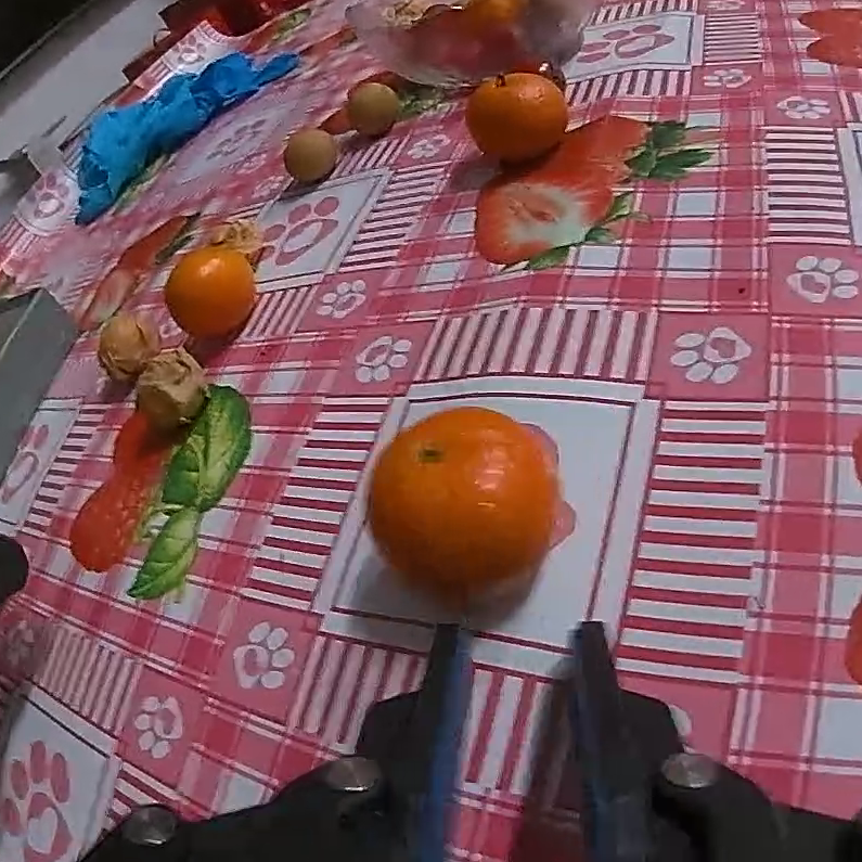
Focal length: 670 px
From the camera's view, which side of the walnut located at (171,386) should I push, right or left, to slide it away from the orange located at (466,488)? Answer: Right
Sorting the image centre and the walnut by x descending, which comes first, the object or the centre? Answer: The centre
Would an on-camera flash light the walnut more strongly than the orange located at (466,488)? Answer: No
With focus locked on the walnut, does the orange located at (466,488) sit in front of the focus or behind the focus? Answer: In front of the focus
